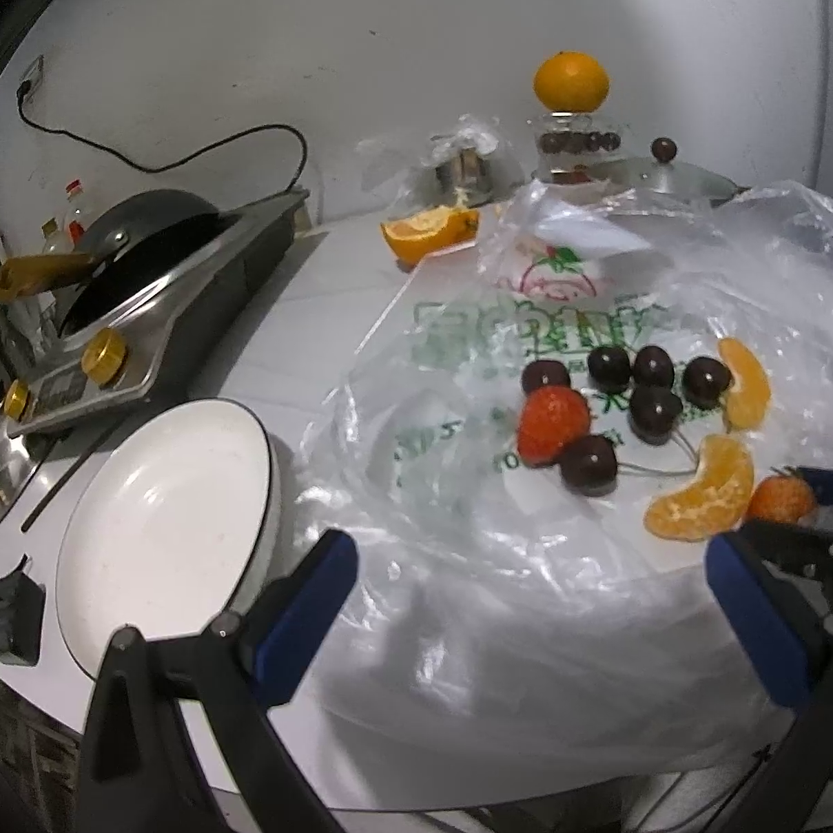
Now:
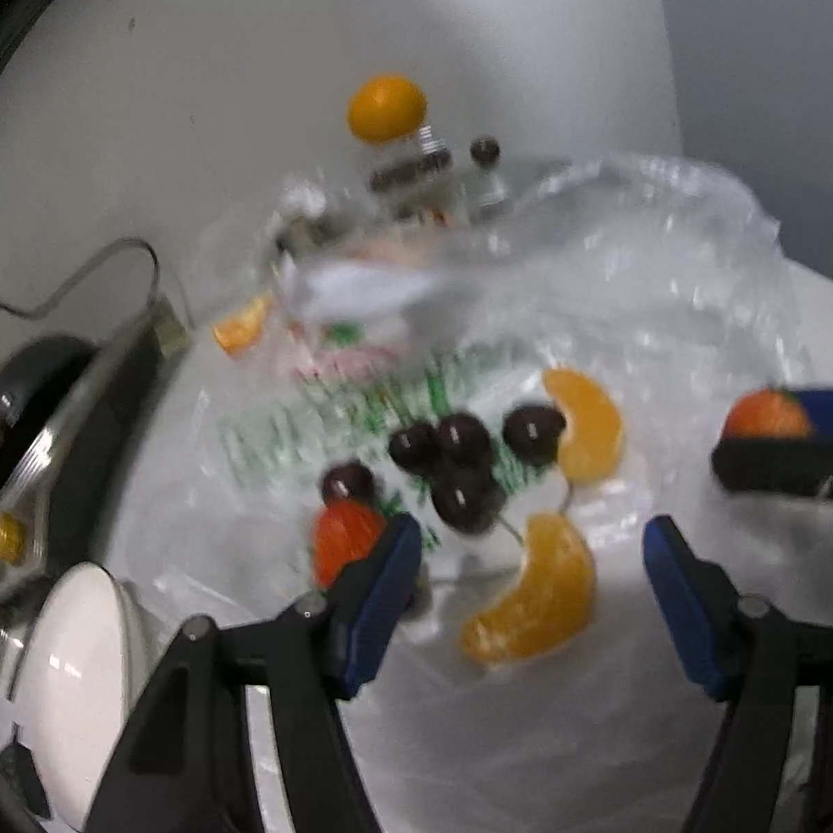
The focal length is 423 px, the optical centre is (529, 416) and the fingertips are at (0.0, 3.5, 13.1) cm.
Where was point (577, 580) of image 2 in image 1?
[750, 482]
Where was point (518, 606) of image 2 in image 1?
[708, 489]
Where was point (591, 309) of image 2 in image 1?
[758, 301]
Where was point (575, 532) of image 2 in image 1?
[748, 451]
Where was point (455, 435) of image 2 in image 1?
[653, 365]
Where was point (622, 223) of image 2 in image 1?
[792, 239]
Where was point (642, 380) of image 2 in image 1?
[788, 363]
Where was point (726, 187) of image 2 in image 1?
out of view
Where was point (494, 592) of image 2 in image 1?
[673, 484]
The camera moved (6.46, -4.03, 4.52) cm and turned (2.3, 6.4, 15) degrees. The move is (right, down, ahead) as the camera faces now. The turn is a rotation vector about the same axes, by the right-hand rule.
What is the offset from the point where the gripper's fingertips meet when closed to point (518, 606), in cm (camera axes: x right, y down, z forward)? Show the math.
In image 1: (708, 489)
Lens distortion: too large to triangulate
Estimated depth: about 12.4 cm
Right of the camera: about -0.4 cm
Down from the camera: about 6.0 cm
Offset = (right, down, depth) - fingertips = (-0.4, 6.0, 12.4) - (0.0, 3.5, 13.1) = (-0.4, 2.5, -0.7) cm
Would closing now pinch that exact spot? no
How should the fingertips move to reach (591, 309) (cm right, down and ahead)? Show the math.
In image 1: (758, 301)
Lens distortion: too large to triangulate
Estimated depth: about 20.2 cm
Right of the camera: about 3.0 cm
Down from the camera: about -5.3 cm
Offset = (right, down, depth) - fingertips = (3.0, -5.3, 20.2) - (0.0, 3.5, 13.1) = (3.0, -8.8, 7.1) cm
Would closing now pinch that exact spot? no
